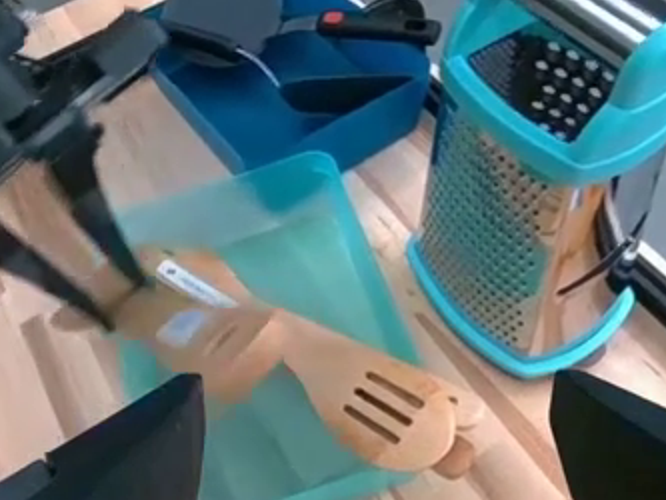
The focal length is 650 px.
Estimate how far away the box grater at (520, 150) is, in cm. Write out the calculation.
True size ≈ 12.3 cm
Endpoints: (436, 127), (652, 187)
Size in pixels = sqrt((652 - 436)^2 + (187 - 127)^2) = 224 px
Depth = focal length * true size / size in pixels = 650 * 12.3 / 224 = 35.7 cm
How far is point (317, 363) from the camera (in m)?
0.41
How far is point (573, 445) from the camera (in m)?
0.10
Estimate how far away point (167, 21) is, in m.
0.61
